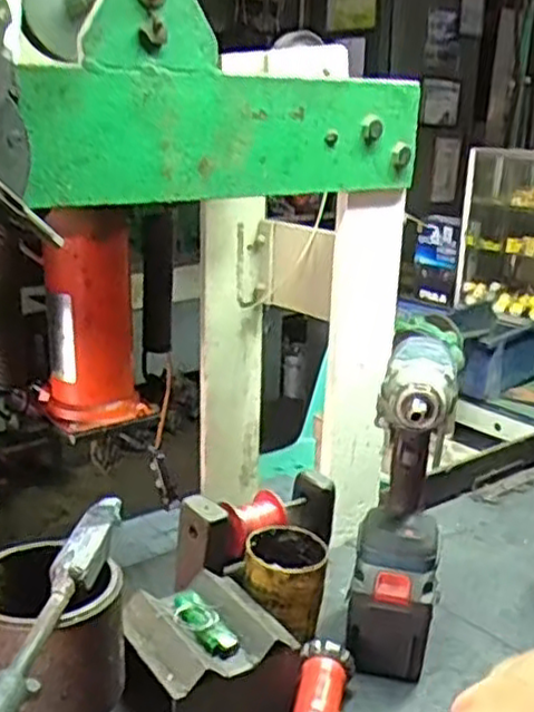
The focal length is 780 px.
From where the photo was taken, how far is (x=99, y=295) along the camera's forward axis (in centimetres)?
90.2

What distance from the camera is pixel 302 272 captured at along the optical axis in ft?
4.051

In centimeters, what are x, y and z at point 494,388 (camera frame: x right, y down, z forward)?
(48.3, 7.0, 168.0)

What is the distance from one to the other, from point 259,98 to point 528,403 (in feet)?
3.430

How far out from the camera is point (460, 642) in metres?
0.779

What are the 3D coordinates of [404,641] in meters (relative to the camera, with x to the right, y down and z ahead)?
(0.125, 0.260, 0.704)

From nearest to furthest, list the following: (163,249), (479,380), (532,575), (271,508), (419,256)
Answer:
1. (271,508)
2. (532,575)
3. (163,249)
4. (479,380)
5. (419,256)

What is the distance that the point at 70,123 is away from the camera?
70.2 centimetres

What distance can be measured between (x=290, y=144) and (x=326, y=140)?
5.5 cm

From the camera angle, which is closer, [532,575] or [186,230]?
[532,575]

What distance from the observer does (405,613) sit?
68.7 centimetres

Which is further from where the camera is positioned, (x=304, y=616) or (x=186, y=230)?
(x=186, y=230)

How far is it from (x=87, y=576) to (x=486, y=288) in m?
1.867

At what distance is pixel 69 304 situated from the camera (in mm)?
907

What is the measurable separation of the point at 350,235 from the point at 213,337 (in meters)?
0.352

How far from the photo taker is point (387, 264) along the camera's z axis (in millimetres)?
1051

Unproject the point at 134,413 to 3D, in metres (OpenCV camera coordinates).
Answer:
(-0.164, 0.072, 0.959)

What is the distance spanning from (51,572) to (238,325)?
2.910 ft

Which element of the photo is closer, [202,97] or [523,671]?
[523,671]

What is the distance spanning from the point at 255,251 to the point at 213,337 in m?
0.155

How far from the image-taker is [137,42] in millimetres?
722

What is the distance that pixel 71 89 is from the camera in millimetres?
695

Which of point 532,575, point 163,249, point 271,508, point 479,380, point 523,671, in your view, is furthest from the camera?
point 479,380
